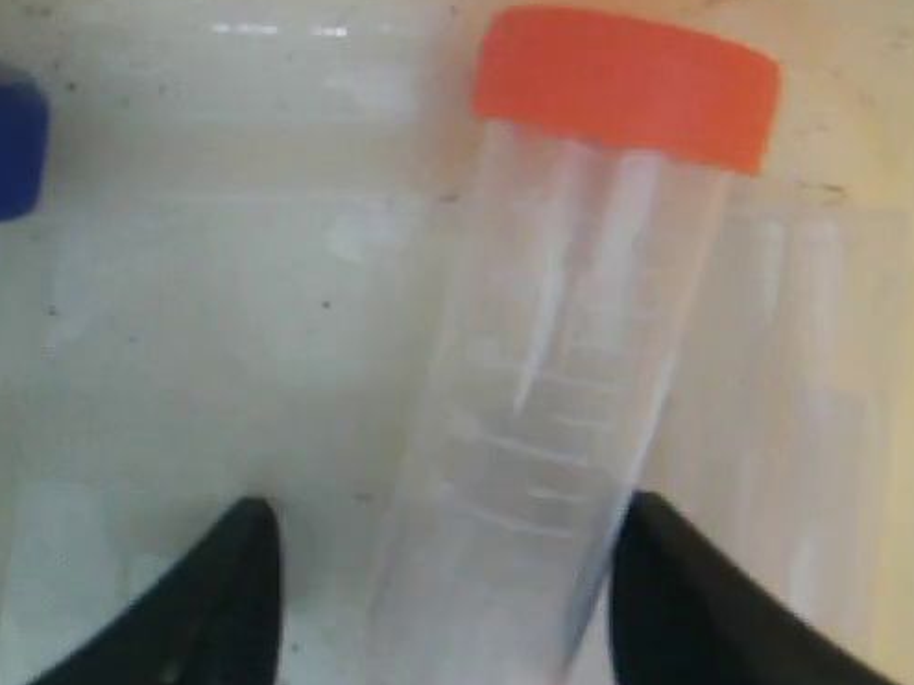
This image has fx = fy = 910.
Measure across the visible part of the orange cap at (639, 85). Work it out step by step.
True size ≈ 3.6 cm
Edges: (481, 54), (774, 113)
Size in the image = √((774 - 481)² + (113 - 54)²) = 299 px
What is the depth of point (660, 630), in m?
0.098
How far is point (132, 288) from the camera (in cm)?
11.3
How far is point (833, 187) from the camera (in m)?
0.124
